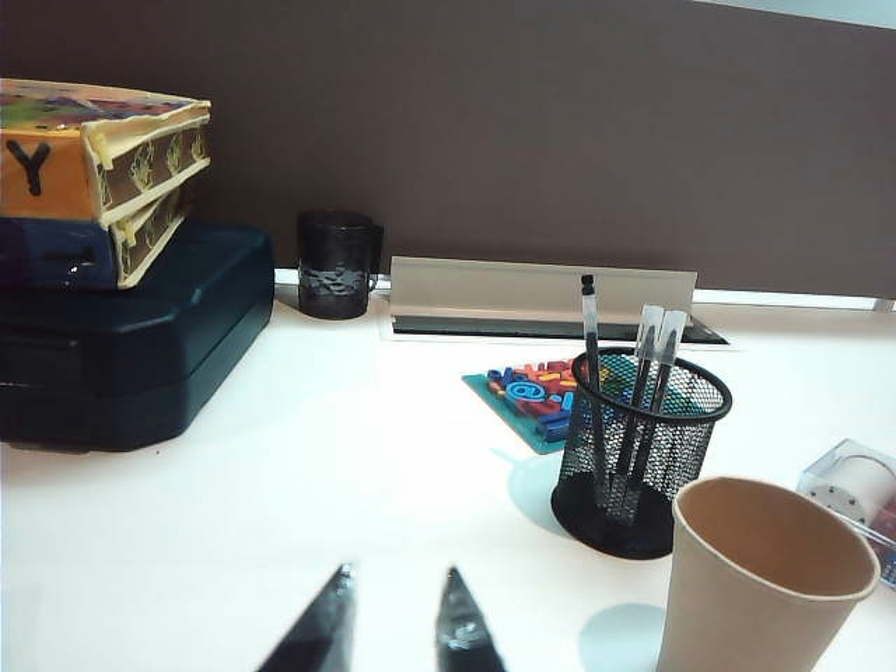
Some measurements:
<question>If the dark mug were spun around to face directly toward the tan paper cup, which side of the picture would it be facing, right or left? Answer in JSON.</question>
<answer>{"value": "right"}</answer>
<question>If pixel rows were numbered from the bottom of the photo upward, which of the dark mug or the tan paper cup would sit on a lower-numbered row? Answer in JSON.</question>
<answer>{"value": "the tan paper cup"}</answer>
<question>Suppose a depth sensor read the tan paper cup as exactly as far away as the dark mug, and the reading for the dark mug was accurate. Was the reading for the tan paper cup too low or too high? Answer in JSON.</question>
<answer>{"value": "too high"}</answer>
<question>Which side of centre, left or right, is the only one the tan paper cup is present in? Answer in JSON.</question>
<answer>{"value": "right"}</answer>
<question>If a horizontal line swept down the image from its top edge, which would it touch first, the tan paper cup or the dark mug? Answer in JSON.</question>
<answer>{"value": "the dark mug"}</answer>
<question>To make the tan paper cup as far from the camera as the dark mug, which way would the tan paper cup need to move, toward the camera or away from the camera? Answer in JSON.</question>
<answer>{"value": "away from the camera"}</answer>
